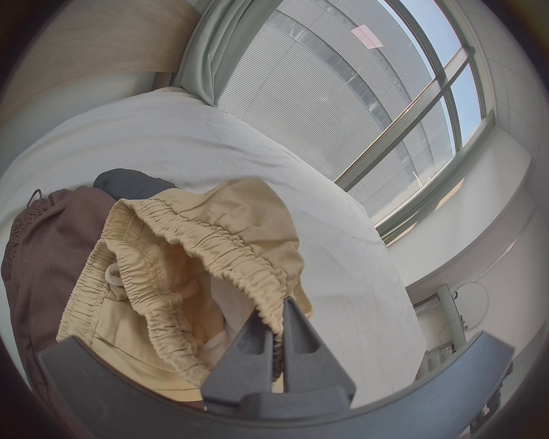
**Question:** Could you estimate how far point (177,107) is from the camera? Answer in cm. No need to be exact. Number only.
**Answer:** 45

**Question:** Hey, which is nearer the camera, point (388,225) or point (381,103)?
**Answer:** point (381,103)

**Question:** Give me the difference in range between point (395,166) and point (277,91), the first being farther. Answer in cm. No need to be exact. Number only.
**Answer:** 39

**Question:** Need depth of point (337,327) from the camera. Answer in cm. No need to be exact. Number only.
**Answer:** 27

**Question:** From the camera, how far is point (359,99)? Answer in cm. No need to be exact. Number only.
**Answer:** 86

